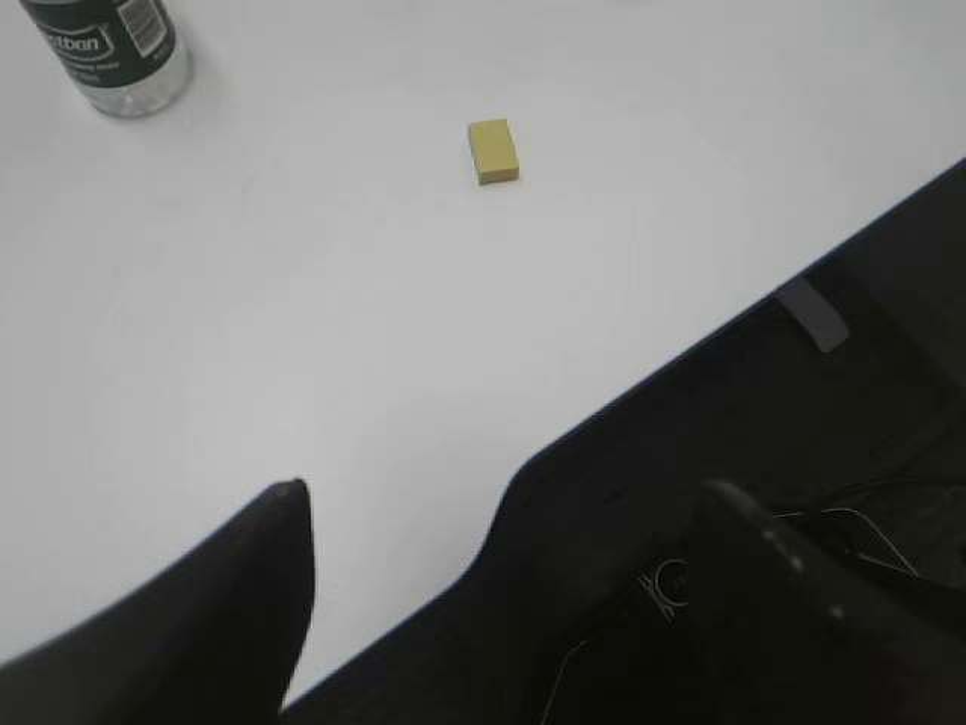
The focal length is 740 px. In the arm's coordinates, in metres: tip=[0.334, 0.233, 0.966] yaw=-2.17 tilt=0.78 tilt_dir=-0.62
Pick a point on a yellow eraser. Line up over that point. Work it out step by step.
Yellow eraser: at (491, 142)
Spot straight below the gripper: (468, 644)
Gap right in the picture ≈ 0.004 m
Gap up in the picture ≈ 0.225 m
Picture right, in the arm's axes = (cos(yaw), sin(yaw)) = (cos(-2.17), sin(-2.17)) = (-0.564, -0.826)
Picture up, in the arm's axes = (-sin(yaw), cos(yaw)) = (0.826, -0.564)
Move = gap right · picture right + gap up · picture up = 0.004 · (-0.564, -0.826) + 0.225 · (0.826, -0.564) = (0.184, -0.130) m
New position = tip + move = (0.334, 0.233) + (0.184, -0.130) = (0.518, 0.103) m
Length of the move = √(0.184² + (-0.130)²) = 0.225 m
Lined up to begin with (within 0.02 m)? 0.225 ≥ 0.02, so no
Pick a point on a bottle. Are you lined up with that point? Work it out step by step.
Bottle: at (123, 52)
Spot straight below the gripper: (468, 644)
Gap right in the picture ≈ -0.173 m
Gap up in the picture ≈ 0.249 m
Picture right, in the arm's axes = (cos(yaw), sin(yaw)) = (cos(-2.17), sin(-2.17)) = (-0.564, -0.826)
Picture up, in the arm's axes = (-sin(yaw), cos(yaw)) = (0.826, -0.564)
Move = gap right · picture right + gap up · picture up = -0.173 · (-0.564, -0.826) + 0.249 · (0.826, -0.564) = (0.303, 0.002) m
New position = tip + move = (0.334, 0.233) + (0.303, 0.002) = (0.637, 0.235) m
Length of the move = √(0.303² + 0.002²) = 0.303 m
Lined up (within 0.02 m)? 0.303 ≥ 0.02, so no
